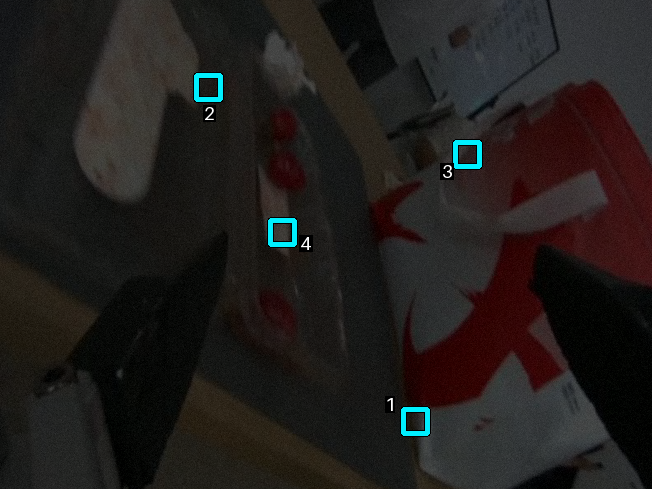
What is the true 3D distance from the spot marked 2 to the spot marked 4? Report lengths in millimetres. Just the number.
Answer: 97
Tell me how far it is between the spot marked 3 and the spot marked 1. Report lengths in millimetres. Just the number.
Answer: 226
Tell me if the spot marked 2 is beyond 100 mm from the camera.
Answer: Yes
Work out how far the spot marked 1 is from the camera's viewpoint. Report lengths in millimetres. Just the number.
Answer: 408
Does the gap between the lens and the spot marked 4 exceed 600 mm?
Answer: No
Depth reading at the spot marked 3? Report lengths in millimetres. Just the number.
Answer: 442
